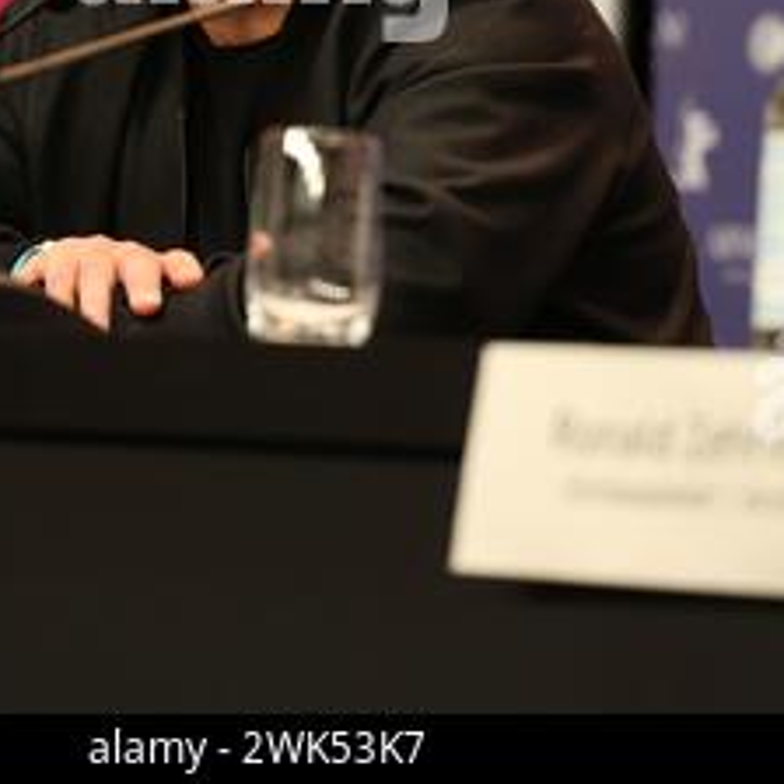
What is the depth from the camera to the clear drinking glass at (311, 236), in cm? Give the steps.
Opposite edges: (321, 128), (308, 346)
True size parallel to the image plane ≈ 11.0 cm
Apparent size = √((321 - 308)² + (346 - 128)²) = 218 px
Focal length ≈ 8040 px
Depth = focal length · true size / apparent size = 8040 · 11.0 / 218 = 405.7 cm
